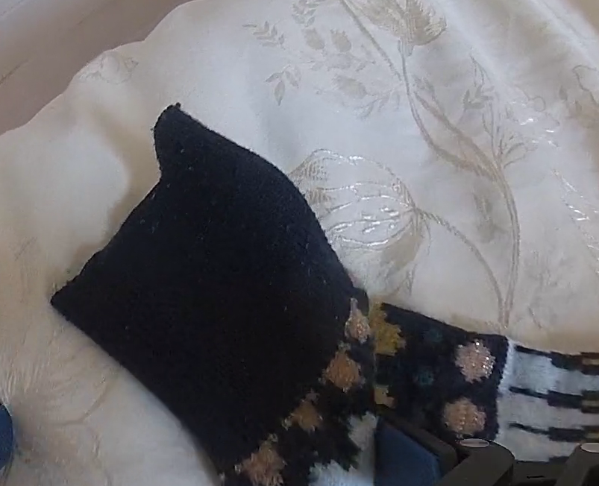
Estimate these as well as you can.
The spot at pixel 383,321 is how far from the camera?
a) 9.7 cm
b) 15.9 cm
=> b
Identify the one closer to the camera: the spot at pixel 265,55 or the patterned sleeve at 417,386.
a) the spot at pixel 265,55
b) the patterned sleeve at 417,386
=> b
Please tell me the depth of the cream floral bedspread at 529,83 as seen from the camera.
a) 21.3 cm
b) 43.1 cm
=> a
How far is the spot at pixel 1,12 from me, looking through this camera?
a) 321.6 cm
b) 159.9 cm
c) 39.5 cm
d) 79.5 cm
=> d
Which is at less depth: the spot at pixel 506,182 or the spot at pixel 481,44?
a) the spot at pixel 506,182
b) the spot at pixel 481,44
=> a
